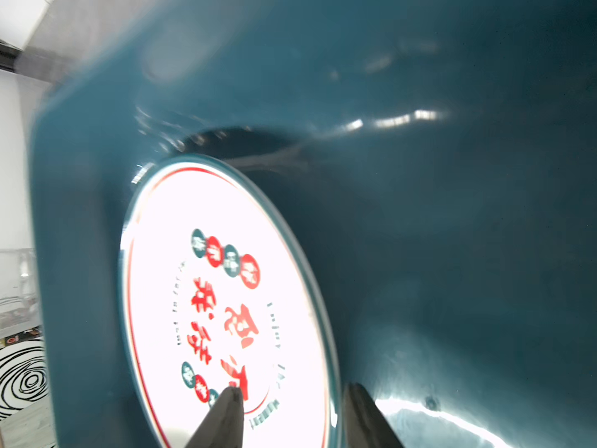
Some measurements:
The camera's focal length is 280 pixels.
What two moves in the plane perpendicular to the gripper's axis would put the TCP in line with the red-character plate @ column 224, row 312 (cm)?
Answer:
3.9 centimetres left; 2.7 centimetres down
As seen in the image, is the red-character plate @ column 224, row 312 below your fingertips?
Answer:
no
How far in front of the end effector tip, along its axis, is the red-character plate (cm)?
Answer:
7.3 centimetres
